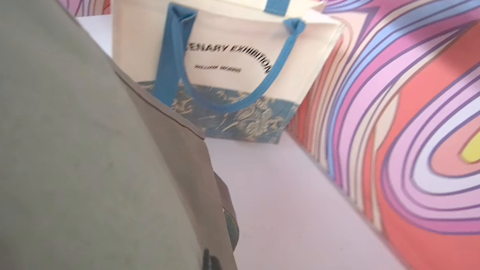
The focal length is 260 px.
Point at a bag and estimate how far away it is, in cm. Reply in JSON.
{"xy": [227, 46], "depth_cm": 40.3}
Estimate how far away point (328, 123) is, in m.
0.55
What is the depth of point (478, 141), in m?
0.37
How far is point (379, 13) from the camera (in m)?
0.43
